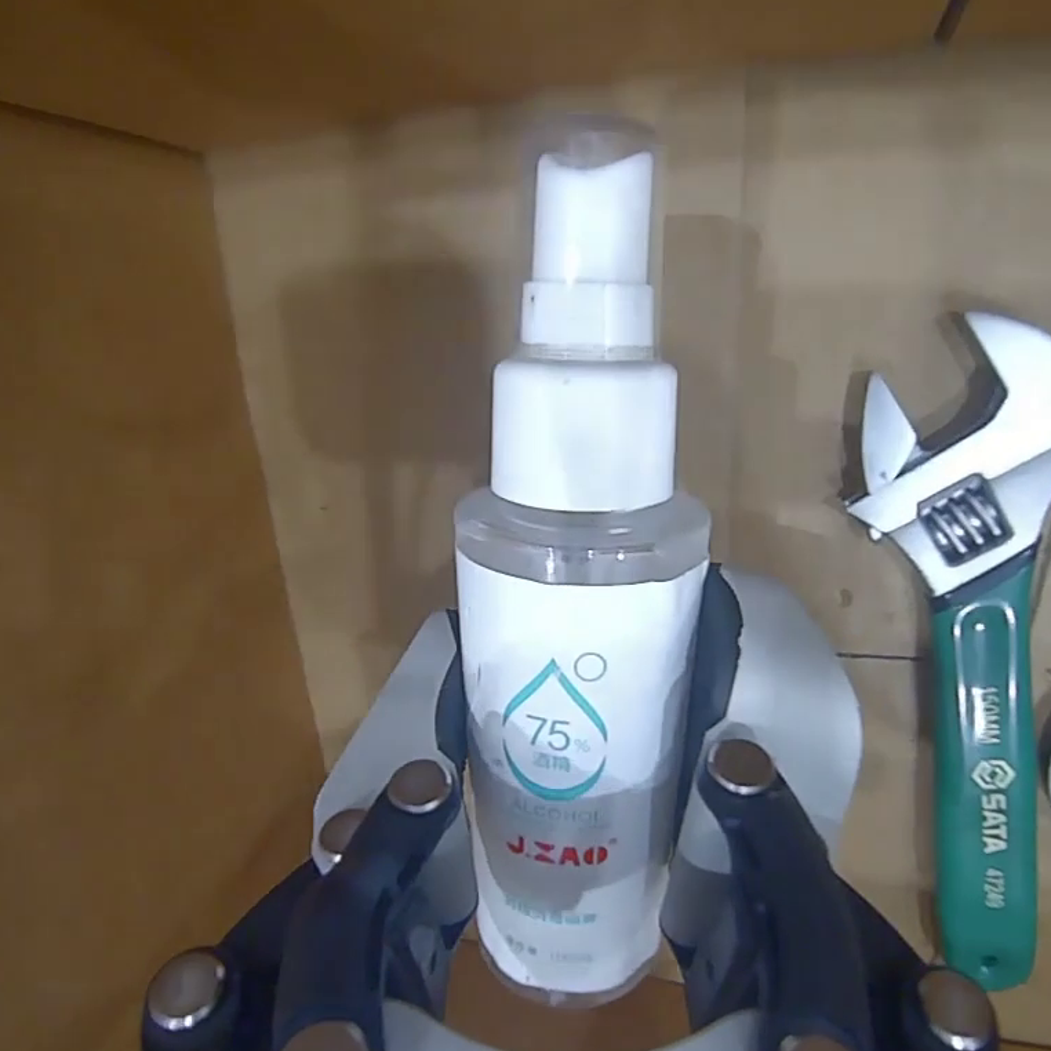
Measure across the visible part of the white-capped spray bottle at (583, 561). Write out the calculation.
Actual size ≈ 3.8 cm
Endpoints: (457, 561), (706, 561)
Apparent size = 706 - 457 = 249 px
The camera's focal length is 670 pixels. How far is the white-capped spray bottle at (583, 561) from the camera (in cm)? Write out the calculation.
Depth = focal length · actual size / apparent size = 670 · 3.8 / 249 = 10.2 cm
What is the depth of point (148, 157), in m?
0.125
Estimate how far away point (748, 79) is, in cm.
11.1
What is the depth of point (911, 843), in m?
0.156
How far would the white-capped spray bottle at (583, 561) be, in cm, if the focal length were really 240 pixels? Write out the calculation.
Depth = focal length · actual size / apparent size = 240 · 3.8 / 249 = 3.7 cm
